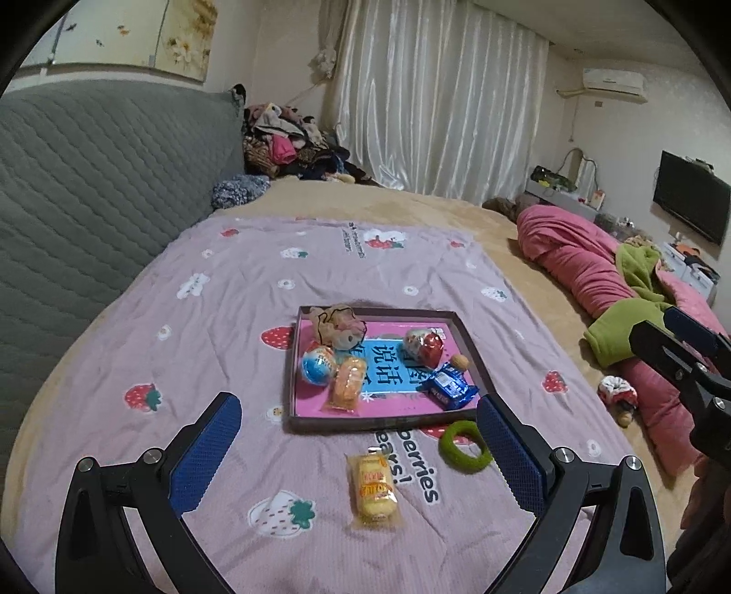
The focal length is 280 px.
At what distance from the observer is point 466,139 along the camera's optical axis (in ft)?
7.409

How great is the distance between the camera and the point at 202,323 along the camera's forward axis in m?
0.456

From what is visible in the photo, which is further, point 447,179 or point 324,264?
point 447,179

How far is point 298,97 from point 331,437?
2706 mm

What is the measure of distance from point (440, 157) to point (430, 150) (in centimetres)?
12.8

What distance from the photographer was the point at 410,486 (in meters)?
0.287

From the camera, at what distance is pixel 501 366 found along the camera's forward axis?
1.541 ft

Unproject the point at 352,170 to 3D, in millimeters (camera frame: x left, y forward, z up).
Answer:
(71, 2027, 1124)

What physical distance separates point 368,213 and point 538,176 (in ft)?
8.715

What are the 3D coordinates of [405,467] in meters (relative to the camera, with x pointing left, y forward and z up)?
(-0.055, 0.311, -0.192)

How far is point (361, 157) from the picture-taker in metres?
2.221

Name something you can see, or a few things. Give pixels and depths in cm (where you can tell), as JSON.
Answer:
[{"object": "lilac blanket", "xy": [219, 320], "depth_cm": 47.3}, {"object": "orange snack pack", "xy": [350, 382], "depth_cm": 38.4}, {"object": "blue egg", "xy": [315, 364], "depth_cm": 37.0}, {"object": "grey quilted headboard", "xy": [92, 183]}, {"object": "beige scrunchie", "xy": [336, 322], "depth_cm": 46.0}, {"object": "yellow snack pack", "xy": [375, 489], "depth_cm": 26.0}]

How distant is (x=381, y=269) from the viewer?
2.254 ft

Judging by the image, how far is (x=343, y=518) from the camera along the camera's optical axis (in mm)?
246

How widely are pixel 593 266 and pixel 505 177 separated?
2.463 meters

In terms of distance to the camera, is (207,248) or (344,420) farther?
(207,248)

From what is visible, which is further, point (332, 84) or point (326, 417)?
point (332, 84)

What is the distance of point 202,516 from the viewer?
21.1 centimetres
